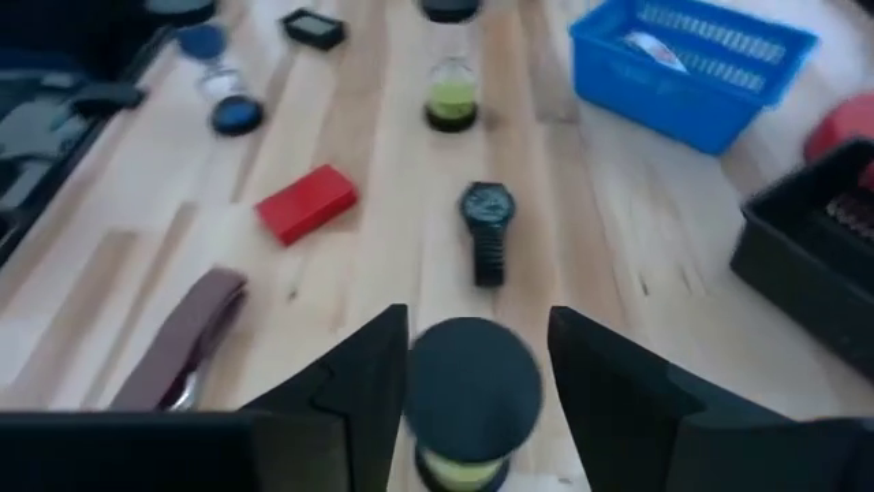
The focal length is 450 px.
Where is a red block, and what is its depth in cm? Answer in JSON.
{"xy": [306, 202], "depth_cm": 29.6}
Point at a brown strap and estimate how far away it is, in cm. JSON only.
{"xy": [179, 340], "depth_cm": 23.1}
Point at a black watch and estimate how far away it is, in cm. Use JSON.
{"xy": [486, 224], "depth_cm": 27.8}
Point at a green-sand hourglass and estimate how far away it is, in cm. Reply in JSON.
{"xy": [454, 100], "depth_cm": 34.5}
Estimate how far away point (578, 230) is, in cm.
29.7
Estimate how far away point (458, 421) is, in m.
0.130
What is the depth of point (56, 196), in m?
0.327
